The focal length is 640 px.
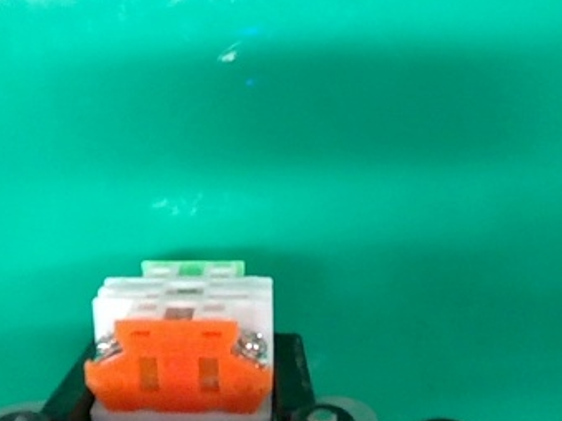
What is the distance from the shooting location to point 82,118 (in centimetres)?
15.7

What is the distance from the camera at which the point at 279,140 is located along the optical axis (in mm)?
160

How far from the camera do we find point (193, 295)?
0.141 metres

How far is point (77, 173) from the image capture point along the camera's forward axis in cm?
16.1

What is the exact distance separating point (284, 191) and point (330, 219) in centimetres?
1.4

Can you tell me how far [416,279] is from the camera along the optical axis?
172 millimetres

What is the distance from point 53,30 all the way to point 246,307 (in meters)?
0.081

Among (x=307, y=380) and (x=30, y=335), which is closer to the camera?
(x=307, y=380)

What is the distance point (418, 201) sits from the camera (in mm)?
165

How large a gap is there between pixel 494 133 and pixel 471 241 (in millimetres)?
28

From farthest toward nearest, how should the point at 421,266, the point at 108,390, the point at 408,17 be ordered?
the point at 421,266, the point at 408,17, the point at 108,390

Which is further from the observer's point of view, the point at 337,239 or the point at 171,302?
the point at 337,239

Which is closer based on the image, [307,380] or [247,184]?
[307,380]

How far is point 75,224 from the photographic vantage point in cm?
16.6

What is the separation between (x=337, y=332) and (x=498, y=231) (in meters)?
0.049

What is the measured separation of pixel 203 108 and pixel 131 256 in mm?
44

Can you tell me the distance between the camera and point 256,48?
152 mm

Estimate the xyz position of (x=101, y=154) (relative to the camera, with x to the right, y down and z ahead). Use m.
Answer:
(-0.045, -0.014, 0.160)

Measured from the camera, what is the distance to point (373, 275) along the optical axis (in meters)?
0.172

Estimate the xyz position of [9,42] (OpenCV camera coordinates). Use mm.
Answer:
(-67, -41, 151)

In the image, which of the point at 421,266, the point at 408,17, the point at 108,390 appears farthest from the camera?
the point at 421,266

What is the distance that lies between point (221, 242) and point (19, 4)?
0.255ft

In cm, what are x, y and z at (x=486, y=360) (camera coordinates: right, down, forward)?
(5.5, 4.0, 18.0)
